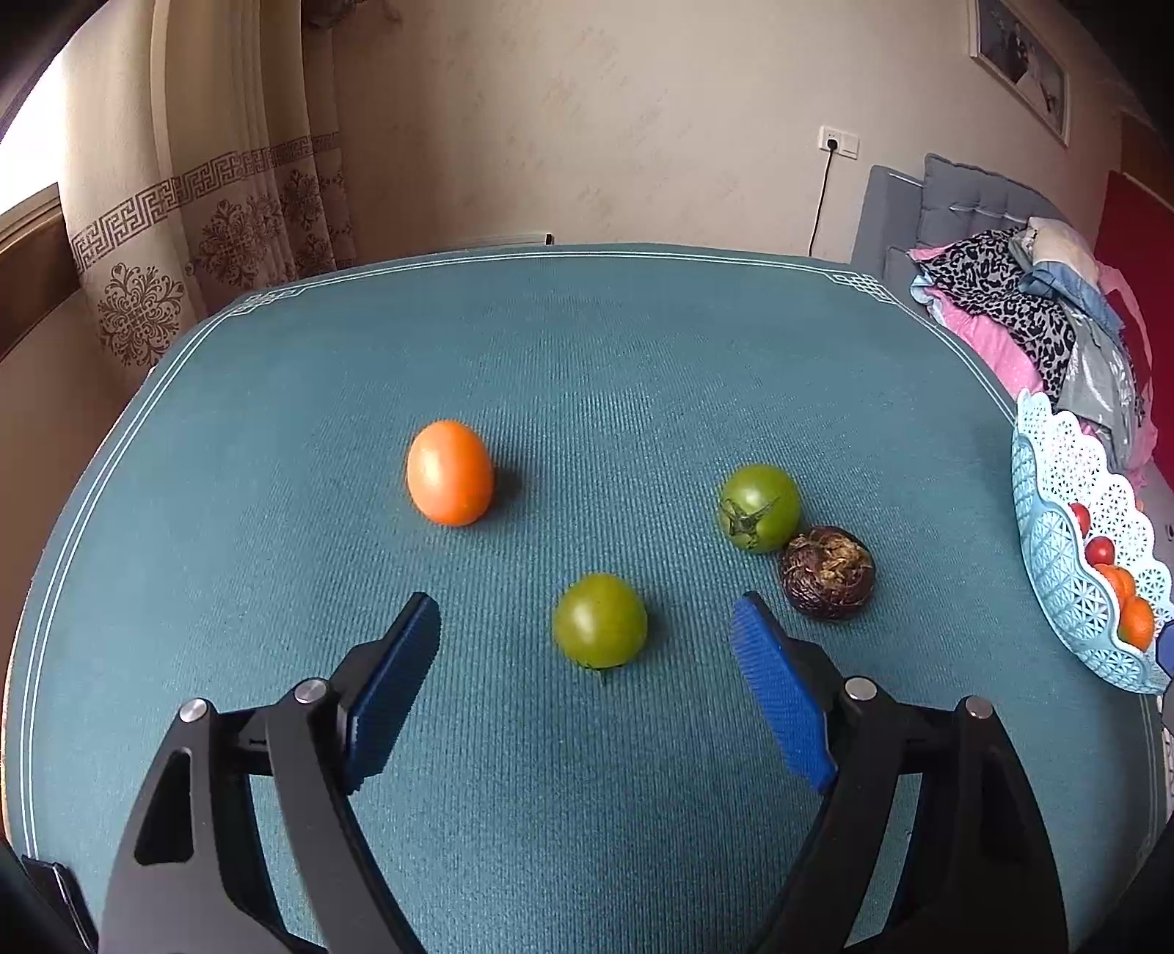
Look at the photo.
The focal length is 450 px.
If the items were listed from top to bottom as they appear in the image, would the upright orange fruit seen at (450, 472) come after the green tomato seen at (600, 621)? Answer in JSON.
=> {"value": "no"}
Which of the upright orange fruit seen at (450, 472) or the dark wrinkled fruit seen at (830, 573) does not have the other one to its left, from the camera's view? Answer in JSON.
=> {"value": "the upright orange fruit"}
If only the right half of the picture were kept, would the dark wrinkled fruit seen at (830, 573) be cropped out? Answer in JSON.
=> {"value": "no"}
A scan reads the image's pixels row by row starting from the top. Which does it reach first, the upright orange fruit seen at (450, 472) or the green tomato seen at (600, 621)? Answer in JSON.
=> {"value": "the upright orange fruit"}
